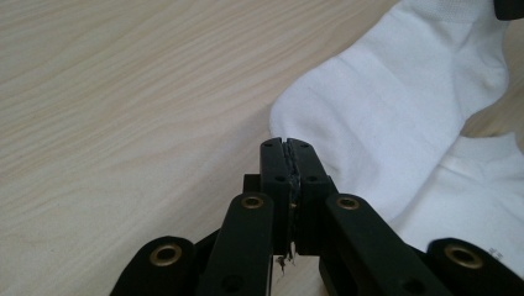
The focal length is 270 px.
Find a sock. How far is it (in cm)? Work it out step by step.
Pixel: (378, 107)
Edges: (355, 45), (457, 132)
Size in pixels = √((457 − 355)² + (132 − 45)²) = 134 px
Actual size ≈ 8.5 cm
Distance from the camera = focal length × actual size ÷ size in pixels = 270 × 8.5 ÷ 134 = 17.1 cm
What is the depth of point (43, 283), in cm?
12.7
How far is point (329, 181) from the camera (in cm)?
8.0
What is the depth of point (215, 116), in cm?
17.8
